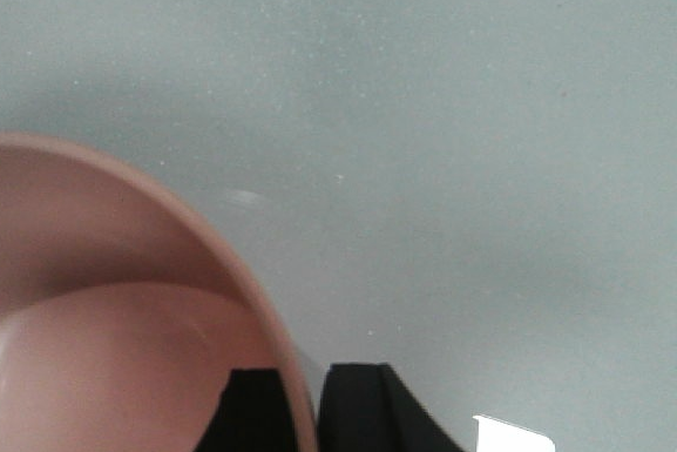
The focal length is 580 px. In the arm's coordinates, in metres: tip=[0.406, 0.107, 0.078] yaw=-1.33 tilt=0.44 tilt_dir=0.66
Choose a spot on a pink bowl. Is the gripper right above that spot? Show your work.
Pink bowl: at (94, 315)
Where the gripper would land: (313, 412)
Offset right in the image: about -0.059 m
Offset up in the image: about 0.019 m
Image right, in the arm's axes = (cos(yaw), sin(yaw)) = (cos(-1.33), sin(-1.33)) = (0.238, -0.971)
Image up, in the arm's axes = (-sin(yaw), cos(yaw)) = (0.971, 0.238)
Move = offset right * image right + offset up * image up = -0.059 * (0.238, -0.971) + 0.019 * (0.971, 0.238) = (0.004, 0.062) m
New position = tip + move = (0.406, 0.107) + (0.004, 0.062) = (0.410, 0.169) m
Length of the move = sqrt(0.004^2 + 0.062^2) = 0.062 m
Lined up (within 0.02 m)? 0.062 >= 0.02, so no
